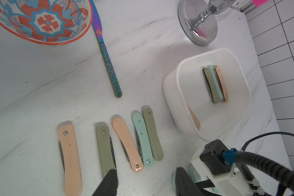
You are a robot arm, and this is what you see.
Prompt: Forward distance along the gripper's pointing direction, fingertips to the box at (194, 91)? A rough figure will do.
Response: 271 millimeters

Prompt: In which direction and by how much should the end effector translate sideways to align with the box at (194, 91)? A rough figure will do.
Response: 140 millimeters to the right

